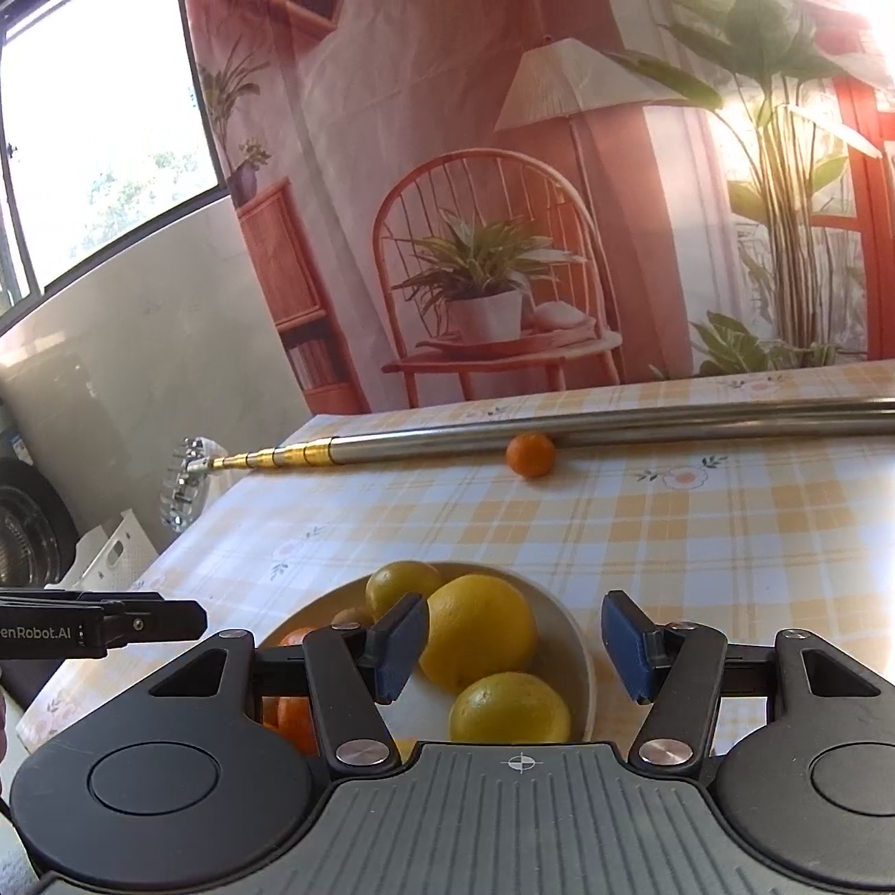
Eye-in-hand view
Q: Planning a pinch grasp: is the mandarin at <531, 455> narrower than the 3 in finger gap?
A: yes
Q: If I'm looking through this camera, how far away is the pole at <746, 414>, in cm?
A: 35.8
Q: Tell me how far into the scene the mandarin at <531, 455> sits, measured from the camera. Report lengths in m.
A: 0.394
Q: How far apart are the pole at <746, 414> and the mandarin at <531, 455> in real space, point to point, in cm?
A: 16.7
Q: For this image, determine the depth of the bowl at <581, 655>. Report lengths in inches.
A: 8.3
